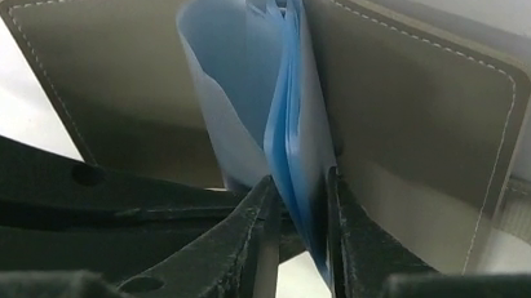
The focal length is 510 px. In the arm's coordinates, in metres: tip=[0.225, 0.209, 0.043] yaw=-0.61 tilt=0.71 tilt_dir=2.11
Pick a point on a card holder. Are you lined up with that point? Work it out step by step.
Card holder: at (428, 107)
Going straight down, the gripper lands at: (349, 148)
Error right in the picture ≈ 0.025 m
Error up in the picture ≈ 0.026 m
Picture right, in the arm's axes = (cos(yaw), sin(yaw)) = (cos(-0.61), sin(-0.61)) = (0.820, -0.573)
Picture up, in the arm's axes = (-sin(yaw), cos(yaw)) = (0.573, 0.820)
Move = error right * picture right + error up * picture up = 0.025 * (0.820, -0.573) + 0.026 * (0.573, 0.820) = (0.035, 0.007) m
New position = tip + move = (0.225, 0.209) + (0.035, 0.007) = (0.260, 0.216) m
Distance to move = sqrt(0.035^2 + 0.007^2) = 0.036 m
Lined up (within 0.02 m)? 0.036 >= 0.02, so no
